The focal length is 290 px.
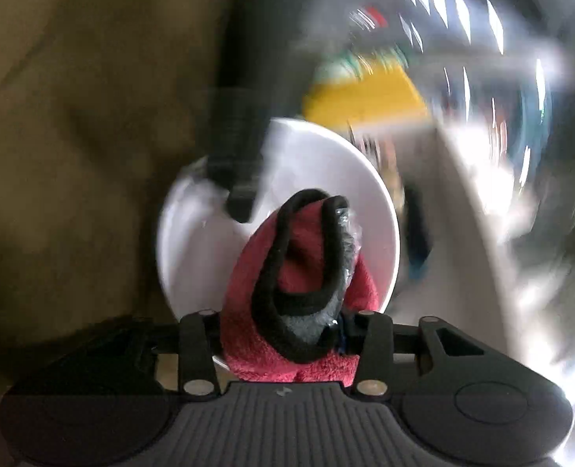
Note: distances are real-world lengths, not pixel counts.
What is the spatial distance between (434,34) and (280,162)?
1.065m

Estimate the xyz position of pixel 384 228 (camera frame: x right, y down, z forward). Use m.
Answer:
(0.053, -0.003, 0.155)

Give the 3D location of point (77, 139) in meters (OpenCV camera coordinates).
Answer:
(-0.084, -0.038, 0.092)

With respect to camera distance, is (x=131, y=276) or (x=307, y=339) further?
(x=131, y=276)

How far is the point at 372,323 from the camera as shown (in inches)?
3.59

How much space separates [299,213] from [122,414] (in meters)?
0.095

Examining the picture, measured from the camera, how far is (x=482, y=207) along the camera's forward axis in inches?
11.01

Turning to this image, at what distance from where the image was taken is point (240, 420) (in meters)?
0.046

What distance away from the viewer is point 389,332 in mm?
84

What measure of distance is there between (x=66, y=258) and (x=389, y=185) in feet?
1.153

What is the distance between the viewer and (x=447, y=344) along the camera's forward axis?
7.7cm

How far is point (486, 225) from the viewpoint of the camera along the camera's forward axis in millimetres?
276

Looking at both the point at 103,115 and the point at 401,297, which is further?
the point at 401,297

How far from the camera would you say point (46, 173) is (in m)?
0.078

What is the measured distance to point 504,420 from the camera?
0.036 meters

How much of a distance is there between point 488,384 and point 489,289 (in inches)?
12.25

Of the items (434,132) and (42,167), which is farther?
(434,132)

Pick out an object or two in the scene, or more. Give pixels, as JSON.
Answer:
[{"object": "bowl", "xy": [201, 252]}]
